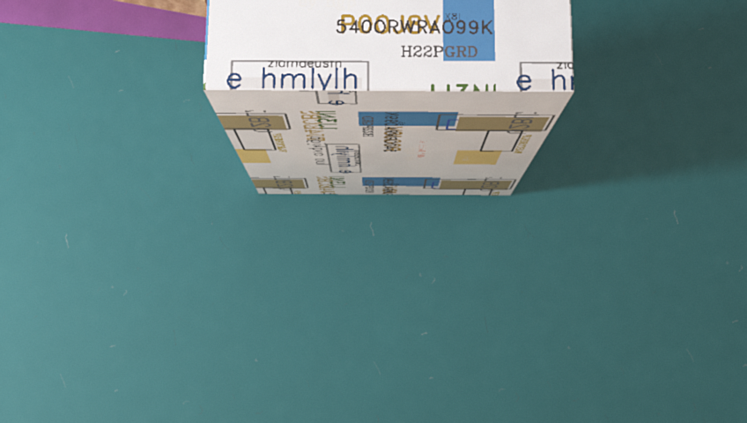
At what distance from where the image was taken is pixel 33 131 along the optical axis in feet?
2.198

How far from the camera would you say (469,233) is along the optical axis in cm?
65.4

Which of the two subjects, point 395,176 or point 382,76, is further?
point 395,176

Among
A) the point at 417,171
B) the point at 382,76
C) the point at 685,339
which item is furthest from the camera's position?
the point at 685,339

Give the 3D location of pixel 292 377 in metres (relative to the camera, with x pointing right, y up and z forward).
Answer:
(-0.054, -0.110, 0.634)

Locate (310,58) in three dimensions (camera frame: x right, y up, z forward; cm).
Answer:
(-3.0, 7.2, 45.0)

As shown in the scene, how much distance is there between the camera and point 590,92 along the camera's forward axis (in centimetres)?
67.5

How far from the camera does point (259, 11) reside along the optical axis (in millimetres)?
455

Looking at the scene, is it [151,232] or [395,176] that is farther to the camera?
[151,232]

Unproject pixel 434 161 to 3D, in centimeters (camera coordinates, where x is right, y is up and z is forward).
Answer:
(3.7, 3.0, 57.3)

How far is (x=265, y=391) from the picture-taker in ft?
2.075

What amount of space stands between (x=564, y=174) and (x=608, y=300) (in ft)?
0.300

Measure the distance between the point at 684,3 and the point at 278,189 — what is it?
32.2 centimetres

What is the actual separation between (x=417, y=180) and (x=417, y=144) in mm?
85

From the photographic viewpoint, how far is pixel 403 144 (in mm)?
537

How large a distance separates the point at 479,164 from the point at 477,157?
0.016 meters

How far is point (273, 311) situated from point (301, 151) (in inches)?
5.51

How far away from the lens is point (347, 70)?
448 millimetres

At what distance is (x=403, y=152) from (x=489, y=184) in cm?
9.7

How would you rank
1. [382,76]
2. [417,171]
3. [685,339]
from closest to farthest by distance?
[382,76], [417,171], [685,339]

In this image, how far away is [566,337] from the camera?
639 millimetres

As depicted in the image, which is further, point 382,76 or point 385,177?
point 385,177

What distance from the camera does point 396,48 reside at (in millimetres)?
451
